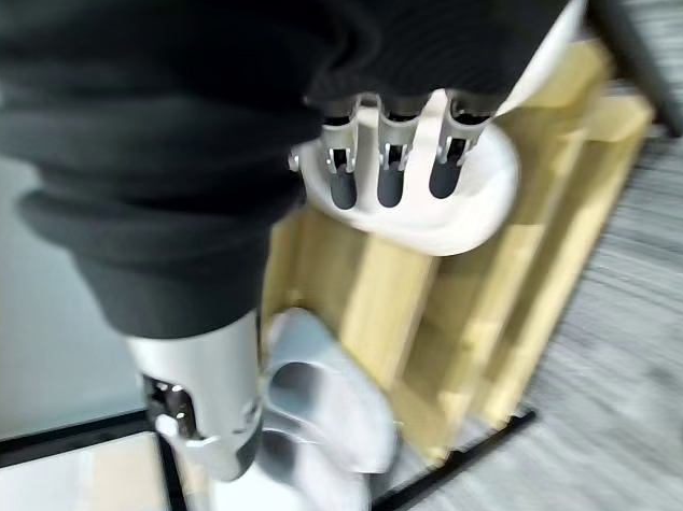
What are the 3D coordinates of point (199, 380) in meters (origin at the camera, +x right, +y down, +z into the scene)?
(-0.029, 0.025, 0.066)

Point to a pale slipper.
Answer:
[428,180]

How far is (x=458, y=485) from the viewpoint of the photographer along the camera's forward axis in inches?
30.83

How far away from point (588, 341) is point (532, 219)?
0.346m

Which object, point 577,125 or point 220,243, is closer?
point 220,243

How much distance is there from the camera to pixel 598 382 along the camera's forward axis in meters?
0.592

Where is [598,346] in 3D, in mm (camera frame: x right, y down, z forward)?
(440, 158, 596)

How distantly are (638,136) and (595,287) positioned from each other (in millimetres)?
254

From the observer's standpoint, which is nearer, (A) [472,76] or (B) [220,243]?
(B) [220,243]

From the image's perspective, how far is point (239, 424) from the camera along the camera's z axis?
2.97 inches

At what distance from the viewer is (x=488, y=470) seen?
730mm

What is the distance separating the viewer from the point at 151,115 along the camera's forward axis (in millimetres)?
43

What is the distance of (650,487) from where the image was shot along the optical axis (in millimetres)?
524

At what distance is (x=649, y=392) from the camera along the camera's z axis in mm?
539

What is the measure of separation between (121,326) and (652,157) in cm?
73.9

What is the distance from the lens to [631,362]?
55.9 centimetres

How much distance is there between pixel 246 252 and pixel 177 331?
19mm

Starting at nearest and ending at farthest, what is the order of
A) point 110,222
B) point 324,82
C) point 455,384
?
1. point 110,222
2. point 324,82
3. point 455,384
